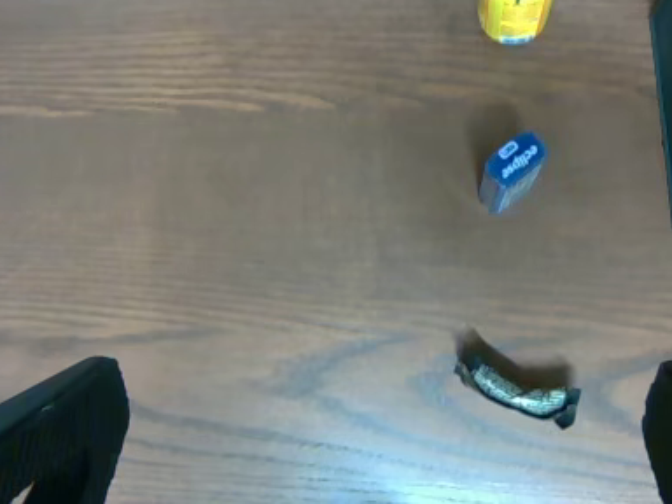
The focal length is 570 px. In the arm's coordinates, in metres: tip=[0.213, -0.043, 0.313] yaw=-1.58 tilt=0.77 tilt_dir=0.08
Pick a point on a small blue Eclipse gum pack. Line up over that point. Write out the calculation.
Small blue Eclipse gum pack: at (513, 165)
Where the gripper would land: (419, 376)
Error right in the picture ≈ 0.063 m
Error up in the picture ≈ 0.128 m
Picture right, in the arm's axes = (cos(yaw), sin(yaw)) = (cos(-1.58), sin(-1.58)) = (-0.009, -1.000)
Picture up, in the arm's axes = (-sin(yaw), cos(yaw)) = (1.000, -0.009)
Move = error right × picture right + error up × picture up = 0.063 × (-0.009, -1.000) + 0.128 × (1.000, -0.009) = (0.127, -0.064) m
Target = tip + move = (0.213, -0.043) + (0.127, -0.064) = (0.340, -0.107) m
Length of the move = √(0.127² + (-0.064)²) = 0.142 m
Lined up before the move (within 0.02 m)? 0.142 ≥ 0.02, so no
